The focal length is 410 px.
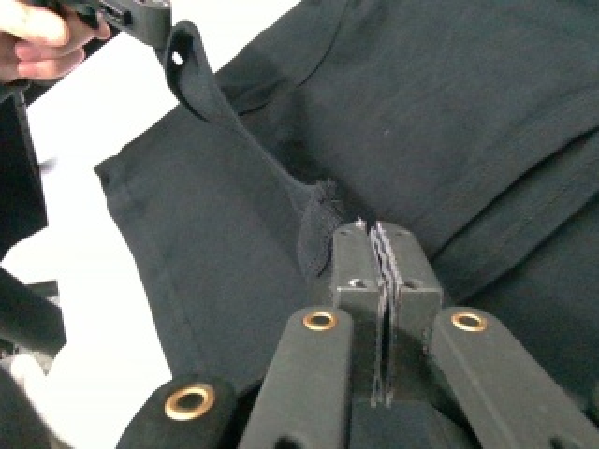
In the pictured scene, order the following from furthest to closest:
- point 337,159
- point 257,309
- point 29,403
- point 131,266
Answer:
point 29,403 → point 131,266 → point 337,159 → point 257,309

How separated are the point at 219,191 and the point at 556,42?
20.5 cm

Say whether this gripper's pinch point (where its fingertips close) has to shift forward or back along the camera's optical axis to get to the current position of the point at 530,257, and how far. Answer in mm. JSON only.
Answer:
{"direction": "forward", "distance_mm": 41}

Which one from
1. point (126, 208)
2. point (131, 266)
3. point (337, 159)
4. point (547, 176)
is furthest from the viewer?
point (126, 208)

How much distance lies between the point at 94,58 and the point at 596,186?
518mm

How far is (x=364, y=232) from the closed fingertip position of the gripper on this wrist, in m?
0.004

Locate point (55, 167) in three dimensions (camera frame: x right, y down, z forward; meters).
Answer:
(-0.222, -0.052, 0.386)

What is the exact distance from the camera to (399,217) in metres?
0.188

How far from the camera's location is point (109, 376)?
0.226 meters

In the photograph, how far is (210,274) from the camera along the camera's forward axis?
23.0cm

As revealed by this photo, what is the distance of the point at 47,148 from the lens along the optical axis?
41.4 cm

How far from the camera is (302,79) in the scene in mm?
281

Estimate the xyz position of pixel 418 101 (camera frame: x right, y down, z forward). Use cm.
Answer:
(6.6, -6.8, 22.2)

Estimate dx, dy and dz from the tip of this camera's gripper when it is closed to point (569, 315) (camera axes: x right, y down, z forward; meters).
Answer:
(0.078, 0.025, 0.024)

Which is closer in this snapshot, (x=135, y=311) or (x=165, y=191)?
(x=135, y=311)

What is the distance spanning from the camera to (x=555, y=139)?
0.167 meters

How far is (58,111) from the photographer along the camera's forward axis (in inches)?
17.79

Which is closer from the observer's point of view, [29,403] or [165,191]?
[165,191]

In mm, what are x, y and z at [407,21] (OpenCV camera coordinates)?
(72, -135, 264)

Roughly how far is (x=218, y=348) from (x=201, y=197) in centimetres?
10.4

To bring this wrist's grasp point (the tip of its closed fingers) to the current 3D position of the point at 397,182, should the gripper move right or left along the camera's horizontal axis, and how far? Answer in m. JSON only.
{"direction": "right", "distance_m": 0.032}

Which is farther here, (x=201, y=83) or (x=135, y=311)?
(x=135, y=311)

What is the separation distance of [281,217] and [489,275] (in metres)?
0.112

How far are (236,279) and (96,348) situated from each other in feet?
0.317

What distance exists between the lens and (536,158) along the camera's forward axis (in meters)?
0.165

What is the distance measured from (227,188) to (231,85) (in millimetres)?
105

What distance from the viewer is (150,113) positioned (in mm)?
359
